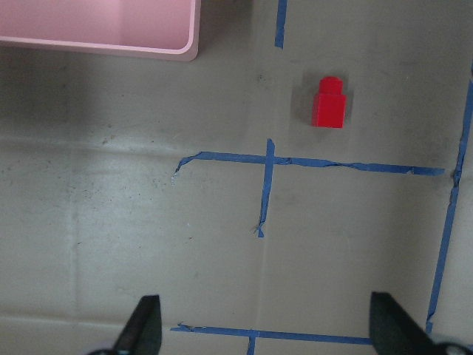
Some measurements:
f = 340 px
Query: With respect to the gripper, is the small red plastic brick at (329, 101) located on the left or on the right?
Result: right
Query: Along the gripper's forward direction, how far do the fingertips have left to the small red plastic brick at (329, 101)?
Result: 0.243 metres
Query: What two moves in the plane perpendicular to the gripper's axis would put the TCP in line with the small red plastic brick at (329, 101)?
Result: right by 0.090 metres; up by 0.117 metres
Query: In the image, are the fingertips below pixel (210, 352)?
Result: no
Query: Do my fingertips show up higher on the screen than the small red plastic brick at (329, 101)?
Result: no
